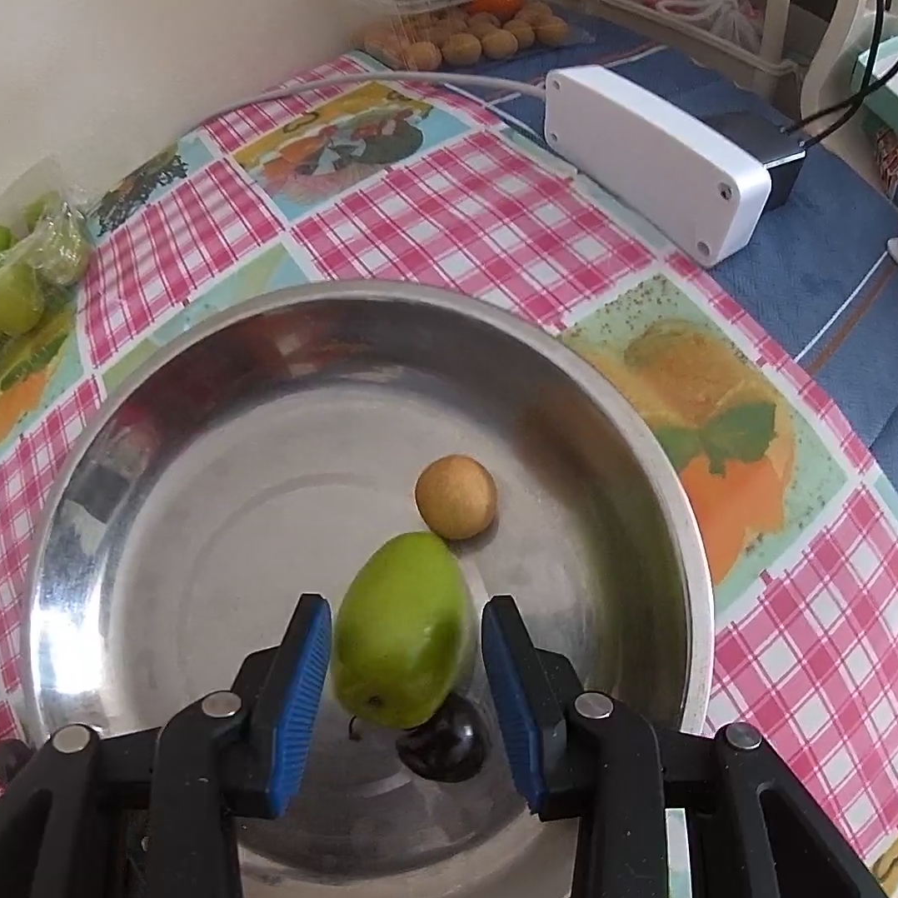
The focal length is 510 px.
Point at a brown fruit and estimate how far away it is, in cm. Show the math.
Position in the image: (454, 496)
Opposite edges: (438, 459), (477, 537)
Span in pixels = sqrt((477 - 438)^2 + (537 - 459)^2) = 87 px
True span: about 2.6 cm
Depth = focal length * true span / span in pixels = 510 * 2.6 / 87 = 15.2 cm
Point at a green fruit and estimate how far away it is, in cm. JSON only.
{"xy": [400, 636], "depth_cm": 11.3}
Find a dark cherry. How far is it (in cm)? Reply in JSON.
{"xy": [446, 741], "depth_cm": 12.6}
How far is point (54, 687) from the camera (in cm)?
15.2
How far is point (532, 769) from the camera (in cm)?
6.7
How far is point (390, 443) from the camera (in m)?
0.182
